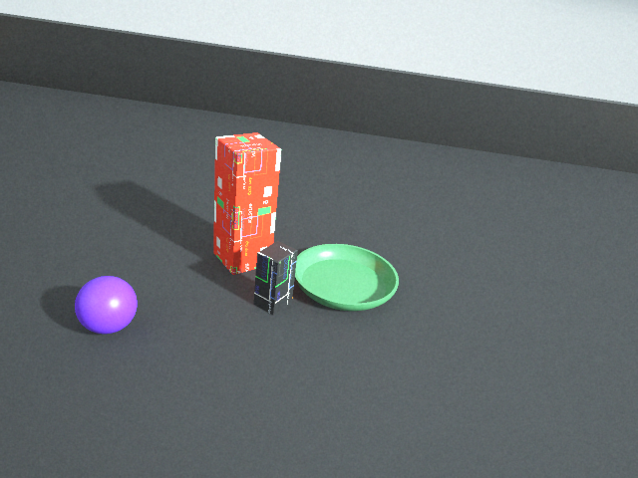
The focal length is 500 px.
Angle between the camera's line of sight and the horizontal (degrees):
30 degrees
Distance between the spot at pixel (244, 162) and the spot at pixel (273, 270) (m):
0.090 meters
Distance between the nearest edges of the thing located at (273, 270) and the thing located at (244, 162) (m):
0.036 meters
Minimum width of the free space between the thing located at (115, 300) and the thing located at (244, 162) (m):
0.094 meters
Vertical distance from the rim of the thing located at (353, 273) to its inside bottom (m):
0.012 meters
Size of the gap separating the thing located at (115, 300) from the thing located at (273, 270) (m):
0.091 meters
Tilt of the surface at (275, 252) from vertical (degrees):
90 degrees
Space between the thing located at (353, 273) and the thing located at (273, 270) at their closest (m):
0.008 meters
